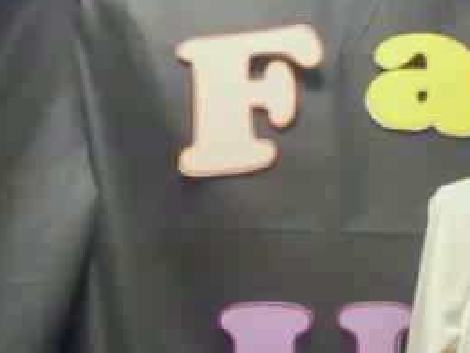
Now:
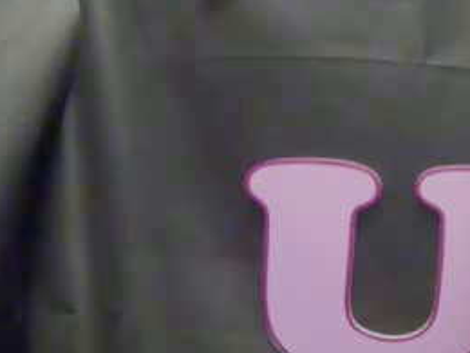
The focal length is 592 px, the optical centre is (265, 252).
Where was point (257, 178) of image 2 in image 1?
[226, 317]
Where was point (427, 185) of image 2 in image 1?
[345, 317]
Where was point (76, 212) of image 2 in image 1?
[98, 340]
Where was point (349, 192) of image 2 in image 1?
[291, 325]
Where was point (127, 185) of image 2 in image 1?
[132, 321]
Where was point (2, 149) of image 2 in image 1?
[49, 296]
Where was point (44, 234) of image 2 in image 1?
out of view
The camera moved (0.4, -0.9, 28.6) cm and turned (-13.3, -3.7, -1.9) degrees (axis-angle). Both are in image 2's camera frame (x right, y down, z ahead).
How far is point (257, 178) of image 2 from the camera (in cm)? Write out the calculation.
Same point in image 1: (226, 317)
Lens distortion: too large to triangulate
Depth by eye ≈ 68.3 cm
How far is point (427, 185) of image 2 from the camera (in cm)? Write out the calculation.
Same point in image 1: (345, 317)
Lens distortion: too large to triangulate
Depth by eye ≈ 63.3 cm
